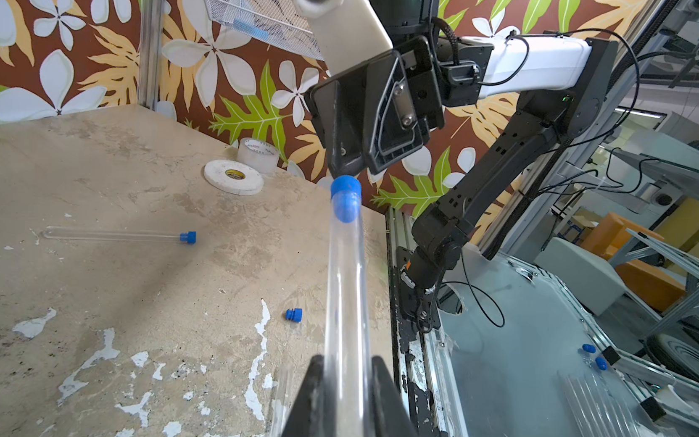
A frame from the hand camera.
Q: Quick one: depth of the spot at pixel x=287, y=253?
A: approx. 489 mm
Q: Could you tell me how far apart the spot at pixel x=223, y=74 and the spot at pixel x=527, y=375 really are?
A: approx. 906 mm
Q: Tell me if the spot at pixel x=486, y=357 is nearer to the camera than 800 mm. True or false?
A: true
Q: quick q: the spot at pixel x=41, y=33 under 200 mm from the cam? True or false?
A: false
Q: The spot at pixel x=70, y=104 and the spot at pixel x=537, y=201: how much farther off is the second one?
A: approx. 172 mm
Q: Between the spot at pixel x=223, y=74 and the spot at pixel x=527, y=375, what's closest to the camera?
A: the spot at pixel x=527, y=375
